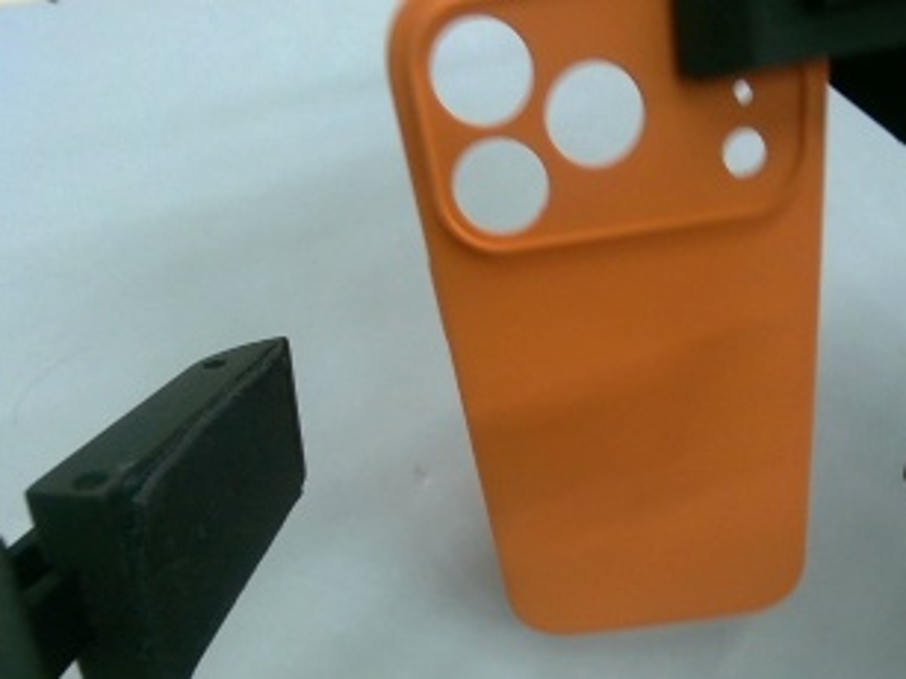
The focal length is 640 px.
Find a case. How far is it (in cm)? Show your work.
Position in the image: (633, 385)
Edges: (444, 317), (815, 317)
Apparent size = 815 - 444 = 371 px
Real size ~ 7.4 cm
Depth = focal length * real size / apparent size = 640 * 7.4 / 371 = 12.8 cm
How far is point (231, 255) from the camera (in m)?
0.22
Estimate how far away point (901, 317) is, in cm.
32.0
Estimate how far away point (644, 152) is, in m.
0.11
